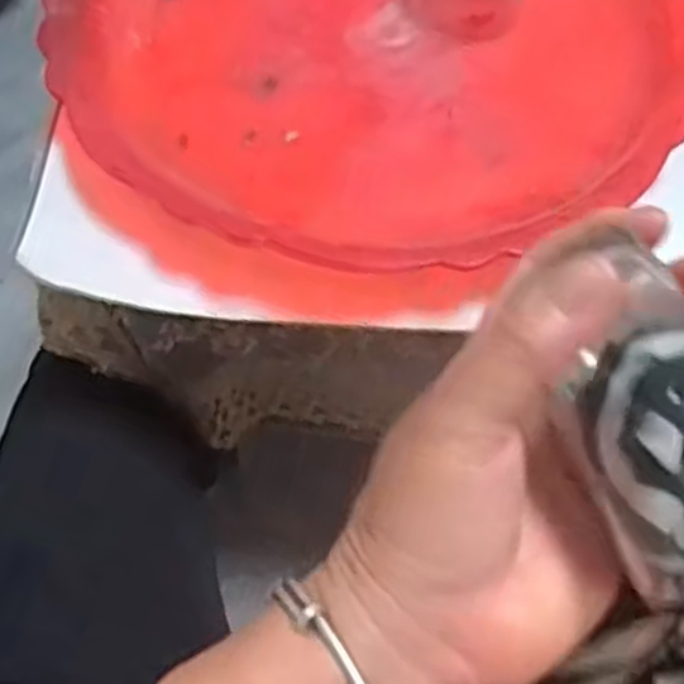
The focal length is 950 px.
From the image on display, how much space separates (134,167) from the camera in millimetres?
473

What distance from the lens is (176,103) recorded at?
1.680 ft

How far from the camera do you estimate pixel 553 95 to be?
51.4 cm

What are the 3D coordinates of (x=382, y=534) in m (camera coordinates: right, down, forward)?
(0.010, 0.049, 0.241)

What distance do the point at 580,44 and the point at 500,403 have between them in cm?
36.4

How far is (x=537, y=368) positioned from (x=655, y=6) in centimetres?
38.9

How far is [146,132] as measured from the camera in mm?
493

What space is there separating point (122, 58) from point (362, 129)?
13.7 centimetres

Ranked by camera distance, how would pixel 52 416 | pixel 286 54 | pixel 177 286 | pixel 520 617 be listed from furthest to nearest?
pixel 52 416 > pixel 286 54 > pixel 177 286 > pixel 520 617

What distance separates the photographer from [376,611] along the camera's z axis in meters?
0.239

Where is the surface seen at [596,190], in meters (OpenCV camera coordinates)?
(0.122, -0.073, 0.454)

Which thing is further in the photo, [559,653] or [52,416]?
[52,416]

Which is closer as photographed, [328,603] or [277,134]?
[328,603]

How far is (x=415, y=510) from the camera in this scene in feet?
0.776

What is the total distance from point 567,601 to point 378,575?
0.053 m

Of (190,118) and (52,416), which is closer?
(190,118)

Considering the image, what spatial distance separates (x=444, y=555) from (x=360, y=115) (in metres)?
0.330

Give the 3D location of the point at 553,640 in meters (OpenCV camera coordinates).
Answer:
(0.056, 0.080, 0.251)

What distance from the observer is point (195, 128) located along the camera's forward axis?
1.652ft

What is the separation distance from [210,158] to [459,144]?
0.130m

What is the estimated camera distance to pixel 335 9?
554mm

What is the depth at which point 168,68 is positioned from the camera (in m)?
0.528

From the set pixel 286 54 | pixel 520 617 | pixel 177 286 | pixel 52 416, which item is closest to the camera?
pixel 520 617
